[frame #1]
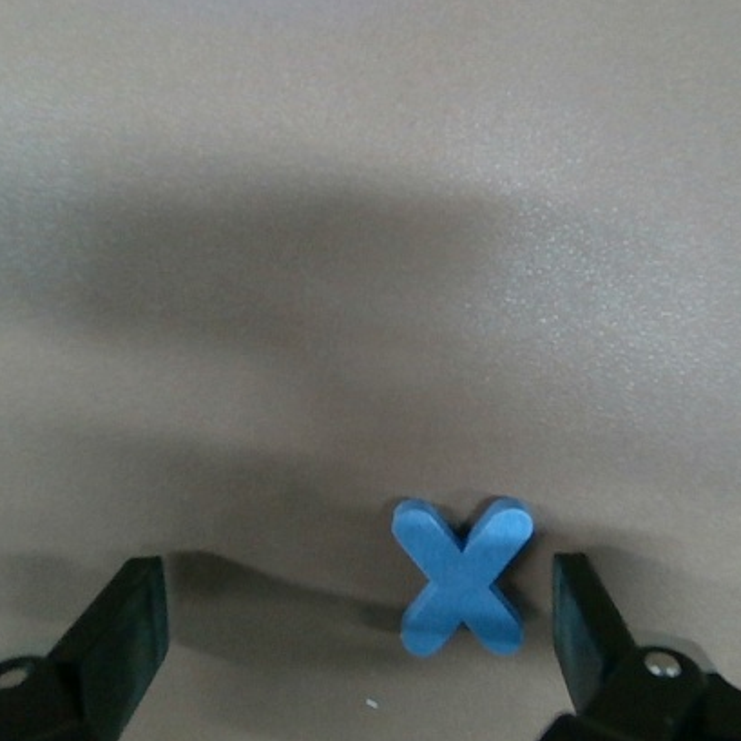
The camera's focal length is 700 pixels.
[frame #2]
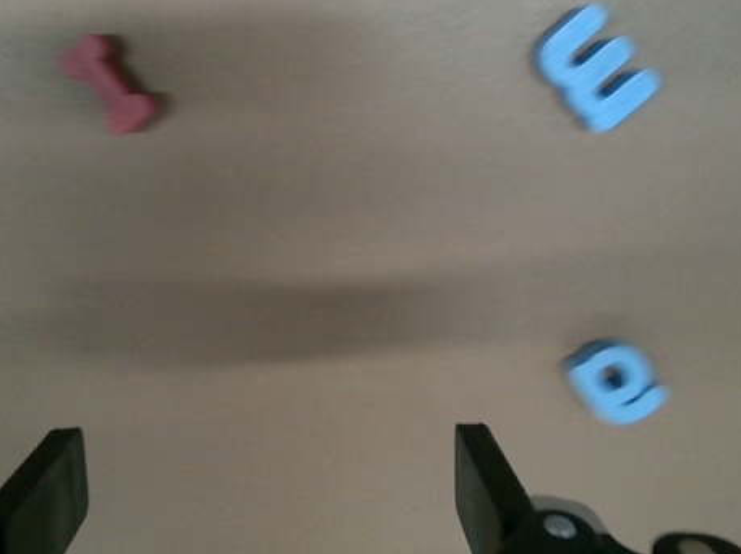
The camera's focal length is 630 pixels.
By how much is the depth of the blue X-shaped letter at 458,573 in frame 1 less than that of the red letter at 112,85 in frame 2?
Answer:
6.1 centimeters
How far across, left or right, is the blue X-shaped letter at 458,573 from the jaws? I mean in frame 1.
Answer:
2.1 centimeters to the right
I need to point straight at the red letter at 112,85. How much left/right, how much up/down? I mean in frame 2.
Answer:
5.4 centimeters to the left and 9.4 centimeters up
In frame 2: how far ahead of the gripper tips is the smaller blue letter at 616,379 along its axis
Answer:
6.3 centimeters
